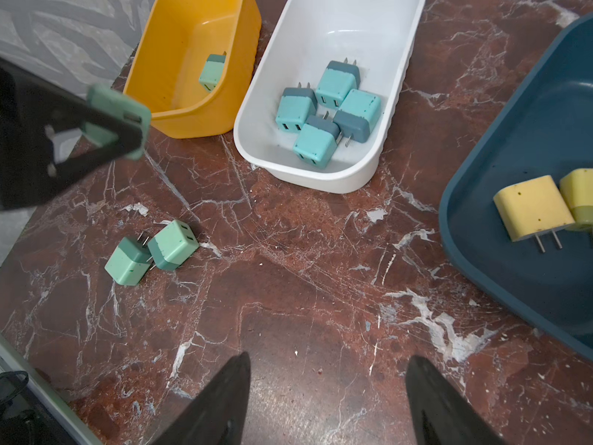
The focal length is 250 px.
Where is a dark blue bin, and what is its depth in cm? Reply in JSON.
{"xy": [475, 270], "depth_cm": 17.6}
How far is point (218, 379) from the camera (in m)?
0.079
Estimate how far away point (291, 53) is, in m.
0.322
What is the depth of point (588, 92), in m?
0.247
